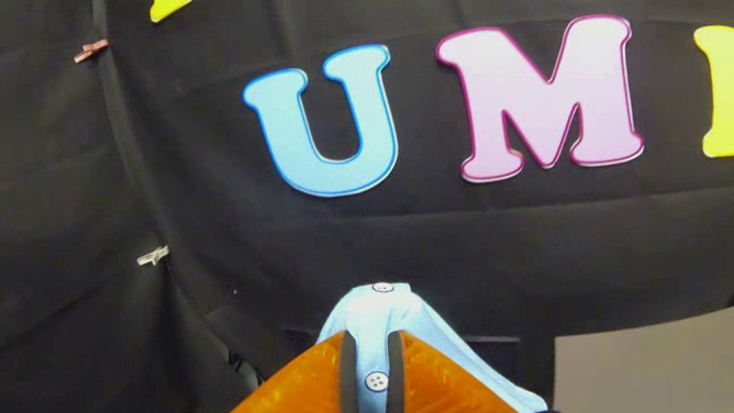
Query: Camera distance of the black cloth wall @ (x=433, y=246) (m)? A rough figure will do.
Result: About 0.75 m
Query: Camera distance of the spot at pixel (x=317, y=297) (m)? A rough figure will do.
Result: About 0.92 m
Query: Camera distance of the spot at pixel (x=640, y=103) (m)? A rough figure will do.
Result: About 0.49 m
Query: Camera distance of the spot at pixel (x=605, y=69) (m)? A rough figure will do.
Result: About 0.49 m
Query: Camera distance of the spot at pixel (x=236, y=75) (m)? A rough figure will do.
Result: About 0.70 m
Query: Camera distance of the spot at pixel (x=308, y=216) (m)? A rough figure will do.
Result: About 0.81 m
